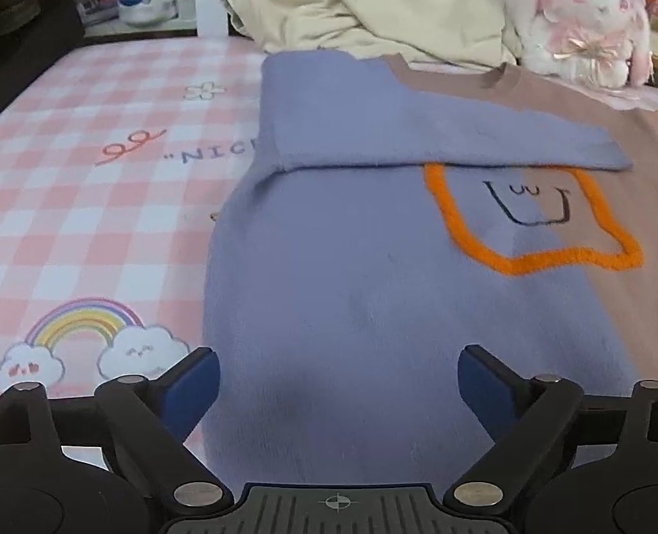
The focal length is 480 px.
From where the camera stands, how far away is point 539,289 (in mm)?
239

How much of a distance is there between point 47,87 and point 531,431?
52.9 centimetres

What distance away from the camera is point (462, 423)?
18.6 cm

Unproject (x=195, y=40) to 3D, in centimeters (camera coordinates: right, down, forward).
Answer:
(-16.2, -26.8, 50.9)

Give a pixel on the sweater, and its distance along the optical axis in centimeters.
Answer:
(403, 284), 24.1 centimeters

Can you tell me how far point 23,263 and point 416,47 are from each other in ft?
1.434

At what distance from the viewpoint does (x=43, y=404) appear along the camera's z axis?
0.082 m

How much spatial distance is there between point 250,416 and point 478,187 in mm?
214

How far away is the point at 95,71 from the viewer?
1.462 feet

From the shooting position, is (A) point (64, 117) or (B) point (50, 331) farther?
(A) point (64, 117)

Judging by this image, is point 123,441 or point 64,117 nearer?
point 123,441

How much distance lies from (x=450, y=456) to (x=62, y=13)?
622 mm

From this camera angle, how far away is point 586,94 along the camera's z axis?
47.7 cm

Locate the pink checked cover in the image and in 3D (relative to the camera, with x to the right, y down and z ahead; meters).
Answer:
(38,208), at (-0.198, -0.037, 0.281)

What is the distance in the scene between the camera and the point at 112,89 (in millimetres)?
412

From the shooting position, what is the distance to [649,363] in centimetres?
20.5

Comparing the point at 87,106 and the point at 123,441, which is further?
the point at 87,106

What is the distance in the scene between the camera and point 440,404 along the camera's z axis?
192mm

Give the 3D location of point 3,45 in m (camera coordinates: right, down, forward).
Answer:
(-0.363, -0.238, 0.394)
